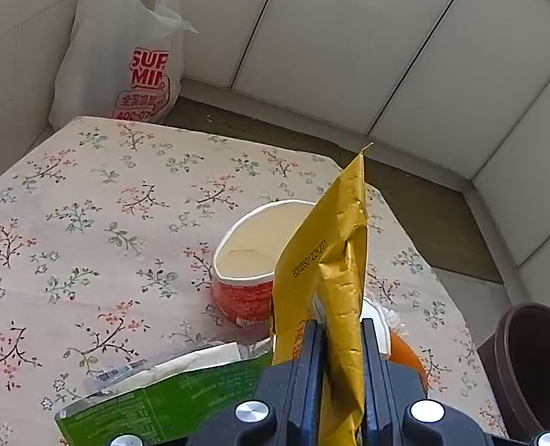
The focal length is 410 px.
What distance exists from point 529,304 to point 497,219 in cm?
66.8

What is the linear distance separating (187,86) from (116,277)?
0.81 meters

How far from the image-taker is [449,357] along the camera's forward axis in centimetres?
42.5

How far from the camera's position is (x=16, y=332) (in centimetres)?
28.0

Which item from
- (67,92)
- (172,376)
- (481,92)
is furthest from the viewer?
(481,92)

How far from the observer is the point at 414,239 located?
40.49 inches

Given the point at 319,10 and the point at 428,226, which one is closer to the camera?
the point at 319,10

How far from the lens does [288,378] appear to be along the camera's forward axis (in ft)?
0.30

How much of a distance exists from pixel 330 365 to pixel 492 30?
1.10 metres

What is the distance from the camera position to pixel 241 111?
1104 mm

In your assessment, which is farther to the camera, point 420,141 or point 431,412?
point 420,141

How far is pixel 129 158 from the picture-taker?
1.546ft

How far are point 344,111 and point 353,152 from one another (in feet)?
0.50

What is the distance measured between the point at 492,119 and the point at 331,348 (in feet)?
3.96

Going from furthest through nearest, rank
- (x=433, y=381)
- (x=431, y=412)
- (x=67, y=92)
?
(x=67, y=92) > (x=433, y=381) > (x=431, y=412)

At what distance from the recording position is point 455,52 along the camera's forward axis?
3.082ft

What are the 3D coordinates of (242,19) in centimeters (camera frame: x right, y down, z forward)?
(-9.3, -49.3, 90.7)

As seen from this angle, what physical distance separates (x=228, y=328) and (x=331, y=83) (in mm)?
838

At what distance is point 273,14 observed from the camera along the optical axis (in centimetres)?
89.6

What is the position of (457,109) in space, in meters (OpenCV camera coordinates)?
(0.517, -0.335, 1.060)

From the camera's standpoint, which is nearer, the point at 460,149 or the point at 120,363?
the point at 120,363

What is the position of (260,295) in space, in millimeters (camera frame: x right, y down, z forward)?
(-12, 57, 319)

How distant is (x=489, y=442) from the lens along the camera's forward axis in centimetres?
6.4
